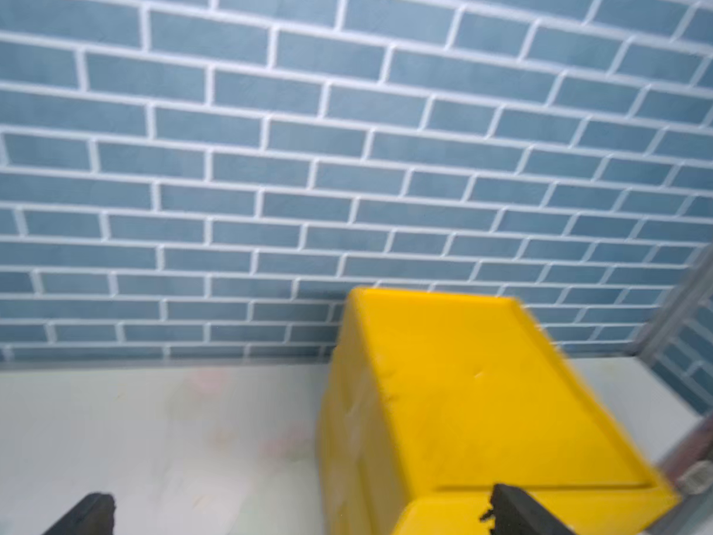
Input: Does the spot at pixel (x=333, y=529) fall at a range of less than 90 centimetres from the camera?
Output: yes
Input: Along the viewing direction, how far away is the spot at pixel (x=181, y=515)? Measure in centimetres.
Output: 38.9
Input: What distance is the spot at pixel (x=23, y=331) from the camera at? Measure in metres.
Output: 0.482
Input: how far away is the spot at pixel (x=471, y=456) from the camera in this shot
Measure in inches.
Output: 10.7
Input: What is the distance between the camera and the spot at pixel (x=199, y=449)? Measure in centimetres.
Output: 44.9
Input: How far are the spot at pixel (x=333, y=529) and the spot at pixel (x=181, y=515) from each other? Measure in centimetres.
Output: 15.9
